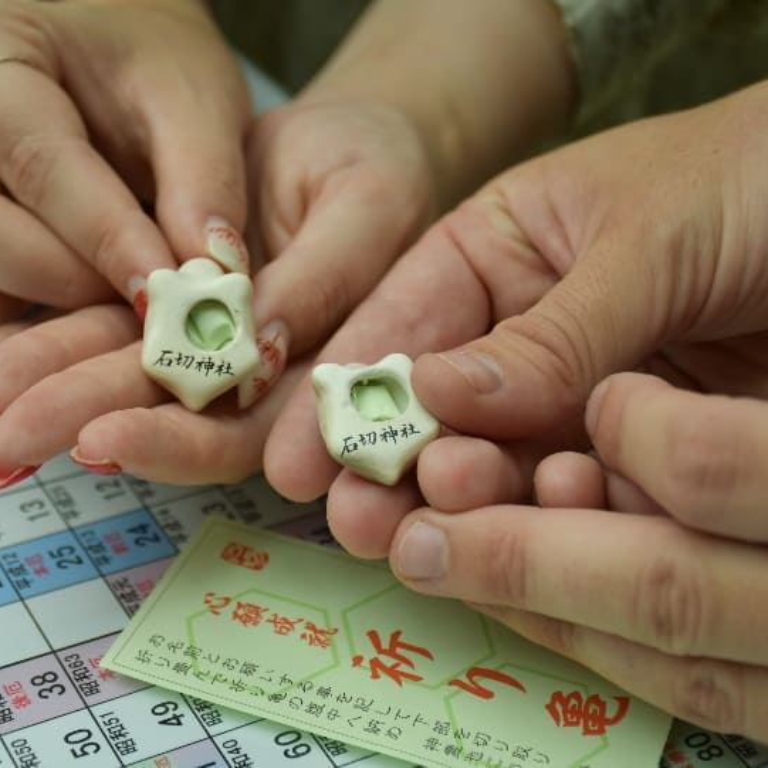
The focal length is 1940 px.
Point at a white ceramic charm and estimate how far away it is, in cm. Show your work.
Position in the image: (199, 331)
Endpoints: (199, 259), (199, 409)
Size in the image = 409 − 259 = 150 px
True size ≈ 3.0 cm
Distance from the camera = focal length × true size / size in the image = 1940 × 3.0 / 150 = 38.8 cm
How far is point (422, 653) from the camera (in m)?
0.373
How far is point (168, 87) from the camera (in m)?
0.442
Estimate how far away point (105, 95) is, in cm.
44.4
